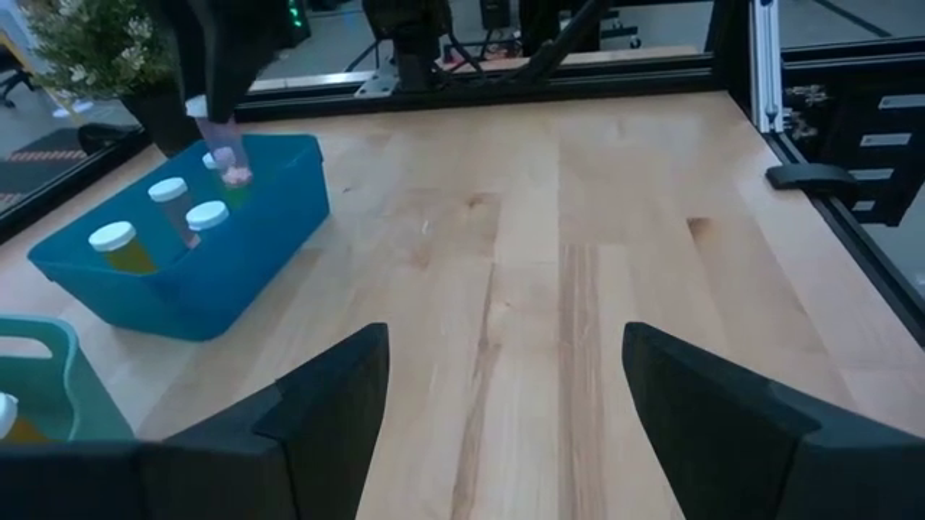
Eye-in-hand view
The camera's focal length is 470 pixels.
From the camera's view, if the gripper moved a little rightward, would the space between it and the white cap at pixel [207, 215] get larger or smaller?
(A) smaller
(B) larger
(B)
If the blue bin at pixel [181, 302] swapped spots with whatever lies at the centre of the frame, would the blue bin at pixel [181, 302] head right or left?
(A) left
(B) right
(B)
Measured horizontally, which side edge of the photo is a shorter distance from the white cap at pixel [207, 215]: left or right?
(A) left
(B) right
(A)
